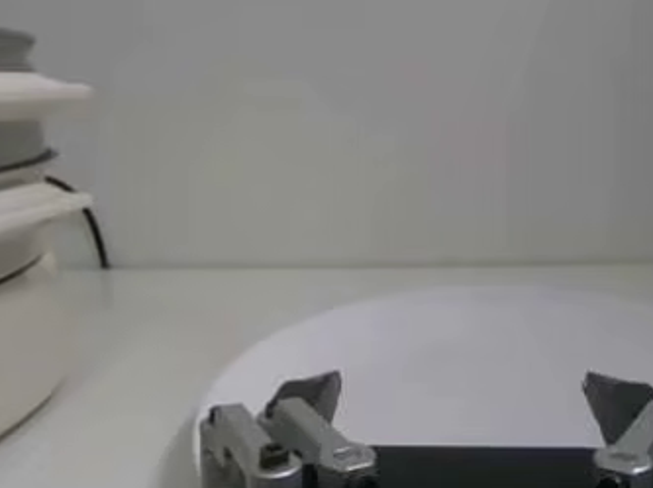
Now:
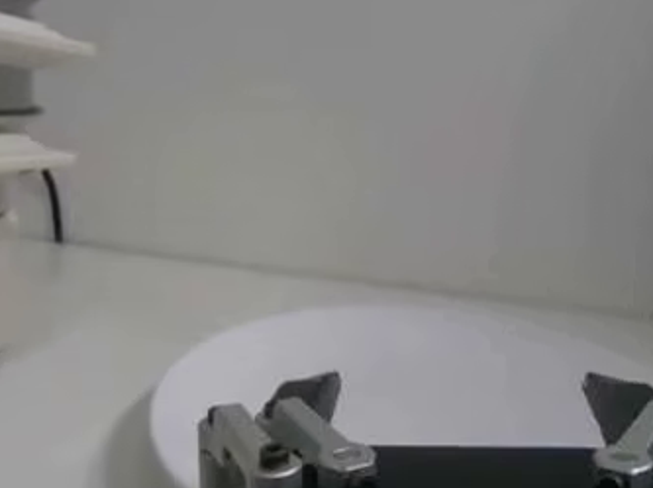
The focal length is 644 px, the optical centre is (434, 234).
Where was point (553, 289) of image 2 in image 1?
[591, 246]
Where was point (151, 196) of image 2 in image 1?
[183, 212]
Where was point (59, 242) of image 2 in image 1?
[105, 267]
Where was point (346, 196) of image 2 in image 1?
[369, 184]
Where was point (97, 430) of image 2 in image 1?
[151, 455]
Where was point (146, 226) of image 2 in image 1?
[183, 241]
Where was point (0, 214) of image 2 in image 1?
[35, 261]
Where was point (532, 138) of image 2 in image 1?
[548, 97]
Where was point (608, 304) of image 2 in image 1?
[650, 255]
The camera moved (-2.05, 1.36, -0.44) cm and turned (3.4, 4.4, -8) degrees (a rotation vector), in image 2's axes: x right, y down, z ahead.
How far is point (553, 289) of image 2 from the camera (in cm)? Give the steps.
Match in image 1: (591, 246)
Lens distortion: small
Corrected for the turn = (591, 246) rotated by (-3.4, -4.4, 8) degrees = (534, 302)
Parallax in x = 534 − 553 = -19 px
Pixels from centre = 534 − 434 = 100 px
Depth = (focal length × move right − pixels from centre × move ahead) / parallax = (644 × (-2.05) − 100 × (-0.44)) / (-19) = (-1320.2 − (-44)) / (-19) = -1276.2 / (-19) = 67.2 cm
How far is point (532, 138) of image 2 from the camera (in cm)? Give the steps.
Match in image 1: (548, 97)
Lens distortion: small
Corrected for the turn = (548, 97) rotated by (-3.4, -4.4, 8) degrees = (512, 151)
Parallax in x = 512 − 532 = -20 px
Pixels from centre = 512 − 434 = 78 px
Depth = (focal length × move right − pixels from centre × move ahead) / parallax = (644 × (-2.05) − 78 × (-0.44)) / (-20) = (-1320.2 − (-34.32)) / (-20) = -1285.88 / (-20) = 64.3 cm
